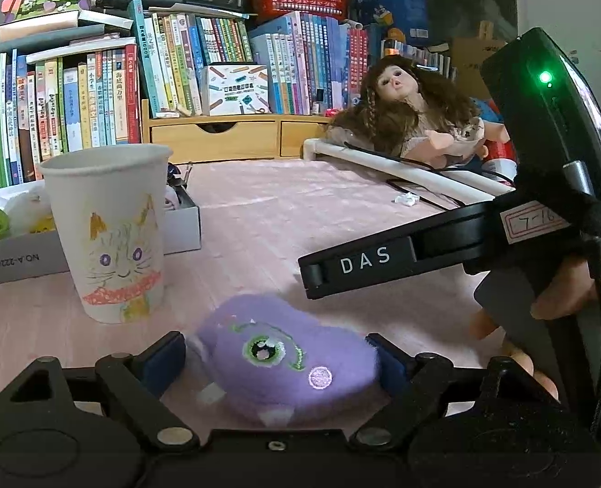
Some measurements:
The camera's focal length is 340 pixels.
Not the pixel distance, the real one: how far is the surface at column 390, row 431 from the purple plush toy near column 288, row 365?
59 mm
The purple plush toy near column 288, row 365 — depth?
114 mm
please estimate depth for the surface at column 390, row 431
60 mm
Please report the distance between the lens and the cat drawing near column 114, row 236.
143 mm
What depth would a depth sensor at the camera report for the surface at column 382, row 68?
488 mm
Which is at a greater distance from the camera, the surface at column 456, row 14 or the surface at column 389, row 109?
the surface at column 456, row 14
